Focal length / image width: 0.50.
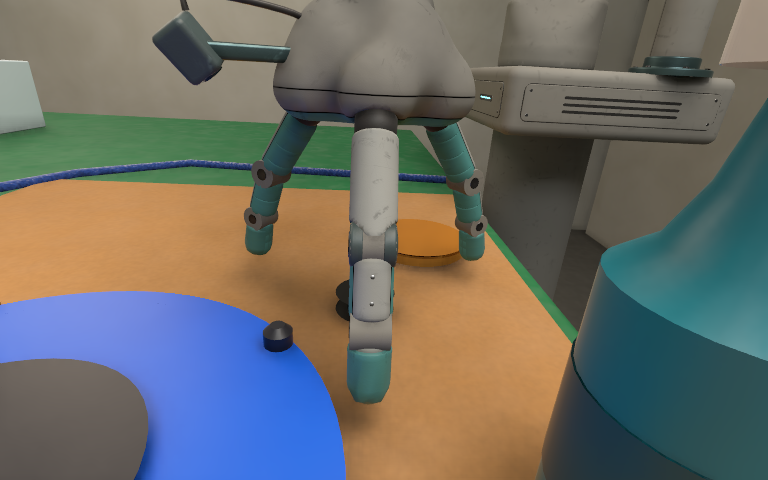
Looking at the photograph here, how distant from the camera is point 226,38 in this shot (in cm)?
206.6

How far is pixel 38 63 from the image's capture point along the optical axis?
2.070m

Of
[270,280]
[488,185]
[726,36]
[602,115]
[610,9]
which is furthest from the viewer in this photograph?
[610,9]

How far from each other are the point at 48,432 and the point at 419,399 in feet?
0.538

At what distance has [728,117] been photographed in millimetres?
1577

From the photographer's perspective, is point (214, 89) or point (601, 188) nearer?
point (214, 89)

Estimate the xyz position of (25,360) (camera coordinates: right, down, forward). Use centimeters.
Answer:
(-16.9, 5.7, 18.5)

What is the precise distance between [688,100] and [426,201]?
13.39 inches

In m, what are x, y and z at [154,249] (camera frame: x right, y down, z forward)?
(-0.219, 0.009, 0.373)

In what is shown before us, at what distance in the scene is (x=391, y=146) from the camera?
189mm

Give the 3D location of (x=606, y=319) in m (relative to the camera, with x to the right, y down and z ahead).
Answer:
(0.060, 0.021, 0.106)

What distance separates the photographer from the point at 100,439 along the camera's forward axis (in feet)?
0.488

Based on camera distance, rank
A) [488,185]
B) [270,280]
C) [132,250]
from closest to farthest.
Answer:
[270,280] → [132,250] → [488,185]

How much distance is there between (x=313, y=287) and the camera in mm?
324

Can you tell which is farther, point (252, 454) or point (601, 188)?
point (601, 188)

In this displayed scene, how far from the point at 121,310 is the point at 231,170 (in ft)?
1.579

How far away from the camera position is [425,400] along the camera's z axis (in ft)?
0.714

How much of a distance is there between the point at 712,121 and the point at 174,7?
2.358m

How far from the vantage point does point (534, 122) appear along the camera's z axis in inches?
18.81

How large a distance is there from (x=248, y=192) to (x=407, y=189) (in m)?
0.241

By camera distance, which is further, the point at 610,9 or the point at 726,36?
the point at 610,9

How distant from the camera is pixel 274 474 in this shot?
14.6cm

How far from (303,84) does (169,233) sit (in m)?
0.288
